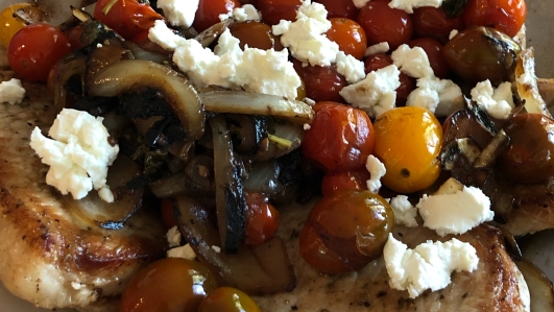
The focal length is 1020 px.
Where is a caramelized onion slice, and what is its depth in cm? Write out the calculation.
Position in the image: (240, 264)
Opposite edges: (173, 210), (292, 289)
Size in pixels = √((292 − 173)² + (289 − 210)²) = 143 px
True size ≈ 4.7 cm
Depth = focal length × true size / size in pixels = 1020 × 4.7 / 143 = 33.5 cm
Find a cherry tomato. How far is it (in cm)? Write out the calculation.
Position in the image: (345, 231)
Opposite edges: (304, 259), (387, 204)
Size in pixels = √((387 − 304)² + (259 − 204)²) = 100 px
True size ≈ 3.2 cm
Depth = focal length × true size / size in pixels = 1020 × 3.2 / 100 = 32.6 cm
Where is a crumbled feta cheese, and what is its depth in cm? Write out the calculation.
Position in the image: (75, 152)
Opposite edges: (62, 111), (89, 191)
Size in pixels = √((89 − 62)² + (191 − 111)²) = 84 px
True size ≈ 2.8 cm
Depth = focal length × true size / size in pixels = 1020 × 2.8 / 84 = 34.0 cm
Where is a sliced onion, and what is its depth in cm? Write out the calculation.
Position in the image: (256, 104)
Opposite edges: (199, 96), (313, 113)
Size in pixels = √((313 − 199)² + (113 − 96)²) = 115 px
True size ≈ 3.9 cm
Depth = focal length × true size / size in pixels = 1020 × 3.9 / 115 = 34.6 cm
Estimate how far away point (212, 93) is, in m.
0.34
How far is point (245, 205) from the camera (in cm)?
33.4
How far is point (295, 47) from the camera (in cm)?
37.2
